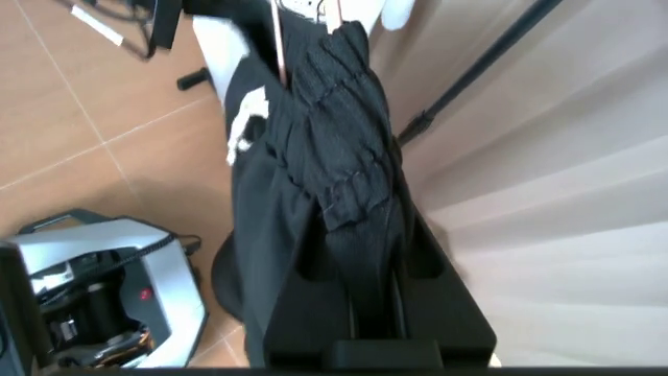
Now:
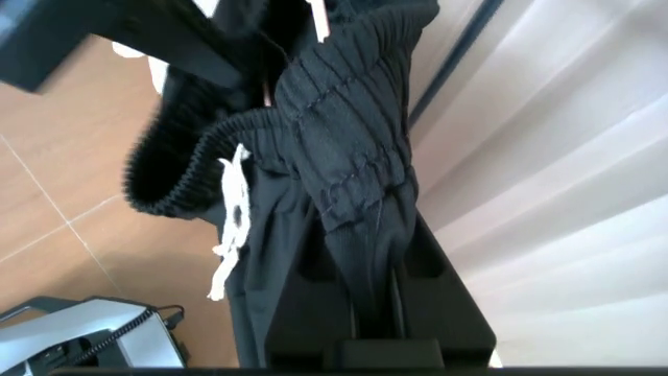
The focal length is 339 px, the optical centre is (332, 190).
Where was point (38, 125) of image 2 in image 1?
[79, 43]
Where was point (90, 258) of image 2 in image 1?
[122, 179]
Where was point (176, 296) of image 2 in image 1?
[196, 225]
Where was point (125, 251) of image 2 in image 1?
[153, 177]
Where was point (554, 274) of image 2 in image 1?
[552, 266]
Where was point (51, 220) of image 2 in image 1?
[89, 139]
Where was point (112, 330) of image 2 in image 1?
[138, 248]
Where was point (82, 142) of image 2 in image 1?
[120, 65]
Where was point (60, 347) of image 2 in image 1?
[94, 254]
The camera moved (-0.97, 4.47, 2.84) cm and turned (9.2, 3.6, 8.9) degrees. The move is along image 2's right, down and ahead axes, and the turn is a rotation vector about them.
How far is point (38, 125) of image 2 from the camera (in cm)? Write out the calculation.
Match in image 1: (79, 43)
Lens distortion: too large to triangulate
Estimated depth ~ 122.5 cm
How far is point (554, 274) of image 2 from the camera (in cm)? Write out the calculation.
Match in image 1: (552, 266)
Lens distortion: small
Without the rotation = (552, 266) rotated by (-9.2, -3.6, -8.9) degrees = (544, 287)
Shift in y = 287 - 274 = 13 px
Pixels from centre = 287 - 190 = 97 px
Depth = (focal length * move down - pixels from centre * move ahead) / shift = (339 * 4.47 - 97 * 2.84) / 13 = (1515.33 - 275.48) / 13 = 1239.85 / 13 = 95.4 cm
